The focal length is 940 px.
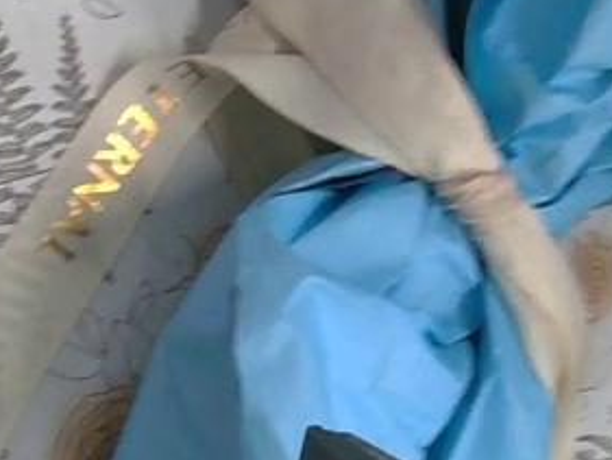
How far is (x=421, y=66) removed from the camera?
8.39 inches

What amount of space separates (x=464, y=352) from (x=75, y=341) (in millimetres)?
87

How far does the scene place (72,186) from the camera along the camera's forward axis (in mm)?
211

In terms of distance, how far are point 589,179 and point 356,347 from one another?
90mm

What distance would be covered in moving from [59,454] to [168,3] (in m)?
0.11

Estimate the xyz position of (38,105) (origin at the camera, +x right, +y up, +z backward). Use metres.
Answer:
(-0.060, 0.028, -0.206)

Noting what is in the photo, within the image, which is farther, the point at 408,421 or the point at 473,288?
the point at 473,288

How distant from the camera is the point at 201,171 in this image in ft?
0.77

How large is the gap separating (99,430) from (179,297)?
0.04 meters

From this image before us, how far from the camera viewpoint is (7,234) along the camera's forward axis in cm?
19.9

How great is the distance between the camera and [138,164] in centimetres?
22.3

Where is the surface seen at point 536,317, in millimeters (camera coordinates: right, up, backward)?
(49, -20, -226)

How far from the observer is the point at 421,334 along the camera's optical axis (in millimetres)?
194

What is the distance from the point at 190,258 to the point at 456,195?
0.06m

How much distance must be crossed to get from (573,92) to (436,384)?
0.226ft

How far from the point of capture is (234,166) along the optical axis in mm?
243

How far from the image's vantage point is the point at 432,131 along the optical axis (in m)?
0.21

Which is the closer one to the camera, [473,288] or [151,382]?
[151,382]

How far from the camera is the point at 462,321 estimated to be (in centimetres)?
22.6

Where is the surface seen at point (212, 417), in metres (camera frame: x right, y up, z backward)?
(-0.020, -0.040, -0.199)
